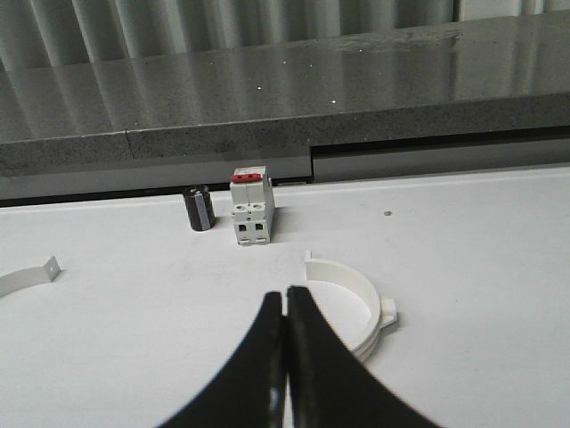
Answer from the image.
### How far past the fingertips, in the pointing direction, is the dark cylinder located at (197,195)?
0.360 meters forward.

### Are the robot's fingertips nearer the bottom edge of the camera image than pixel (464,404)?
No.

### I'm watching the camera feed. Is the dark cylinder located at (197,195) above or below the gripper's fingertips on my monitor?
The dark cylinder located at (197,195) appears above the gripper's fingertips in the picture.

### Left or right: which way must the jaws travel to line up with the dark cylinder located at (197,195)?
Left, that's it.

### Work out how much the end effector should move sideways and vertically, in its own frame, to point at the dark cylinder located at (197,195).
Move 0.100 meters left and 0.091 meters down.

